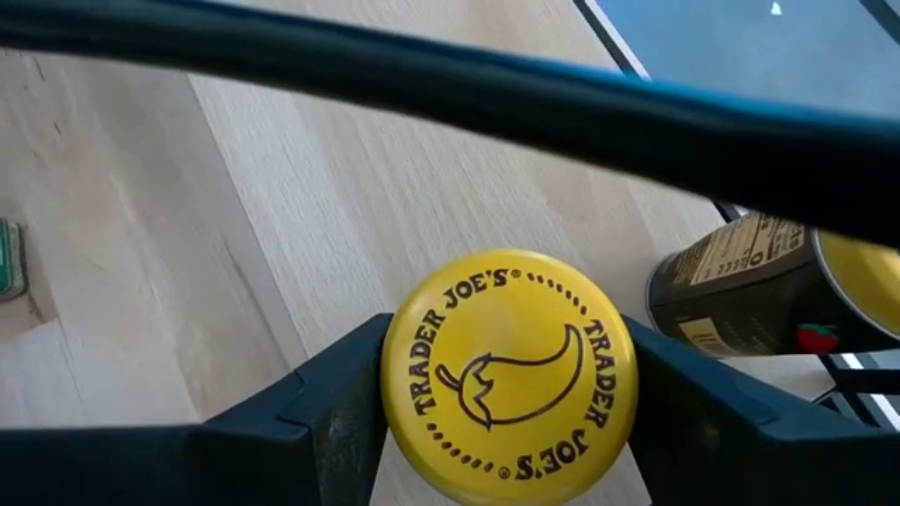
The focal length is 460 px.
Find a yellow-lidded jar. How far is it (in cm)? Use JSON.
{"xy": [509, 374], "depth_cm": 7.7}
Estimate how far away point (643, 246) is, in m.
0.207
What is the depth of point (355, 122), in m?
0.216
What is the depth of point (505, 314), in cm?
8.1
